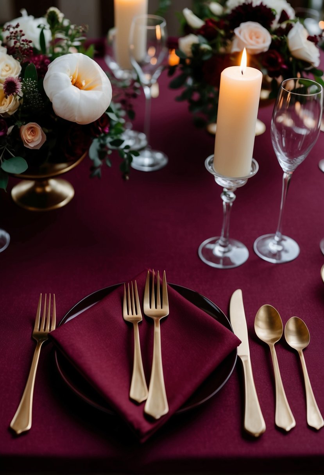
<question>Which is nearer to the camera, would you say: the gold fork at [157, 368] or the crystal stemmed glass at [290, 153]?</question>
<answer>The gold fork.</answer>
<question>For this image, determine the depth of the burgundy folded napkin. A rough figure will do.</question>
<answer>88 cm.</answer>
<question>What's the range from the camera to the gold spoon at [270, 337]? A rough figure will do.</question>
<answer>93 cm.</answer>
